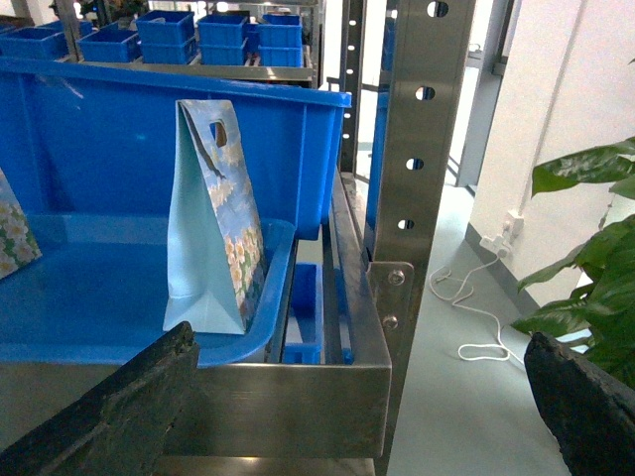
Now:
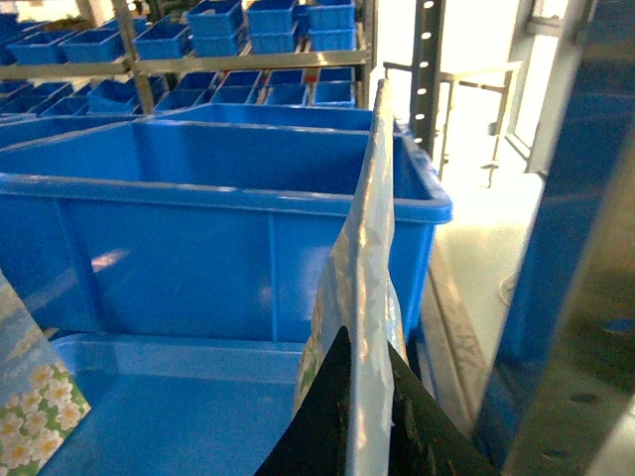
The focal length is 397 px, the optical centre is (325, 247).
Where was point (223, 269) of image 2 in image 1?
[166, 147]
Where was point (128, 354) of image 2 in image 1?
[77, 224]
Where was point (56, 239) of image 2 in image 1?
[17, 115]
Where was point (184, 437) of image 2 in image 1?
[126, 274]
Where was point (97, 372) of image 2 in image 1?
[47, 241]
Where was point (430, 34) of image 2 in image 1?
[353, 22]
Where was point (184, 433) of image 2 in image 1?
[126, 272]
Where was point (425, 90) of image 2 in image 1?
[350, 71]
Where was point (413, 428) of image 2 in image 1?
on the gripper
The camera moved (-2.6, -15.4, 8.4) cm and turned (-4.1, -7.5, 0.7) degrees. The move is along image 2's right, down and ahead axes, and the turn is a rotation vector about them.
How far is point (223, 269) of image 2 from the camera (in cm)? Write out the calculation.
In image 1: (166, 147)
Lens distortion: small
With the camera's turn undone = (166, 147) rotated by (4.1, 7.5, -0.7) degrees = (220, 123)
Disparity in y = 123 − 269 = -146 px
Pixels from centre = 123 − 247 = -124 px
Depth = (focal length × move down − pixels from centre × move ahead) / disparity = (397 × (-15.4) − (-124) × 8.4) / (-146) = (-6113.8 − (-1041.6)) / (-146) = -5072.2 / (-146) = 34.7 cm
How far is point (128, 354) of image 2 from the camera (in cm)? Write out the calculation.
In image 1: (77, 224)
Lens distortion: small
With the camera's turn undone = (77, 224) rotated by (4.1, 7.5, -0.7) degrees = (142, 200)
Disparity in y = 200 − 354 = -154 px
Pixels from centre = 200 − 247 = -47 px
Depth = (focal length × move down − pixels from centre × move ahead) / disparity = (397 × (-15.4) − (-47) × 8.4) / (-154) = (-6113.8 − (-394.8)) / (-154) = -5719 / (-154) = 37.1 cm
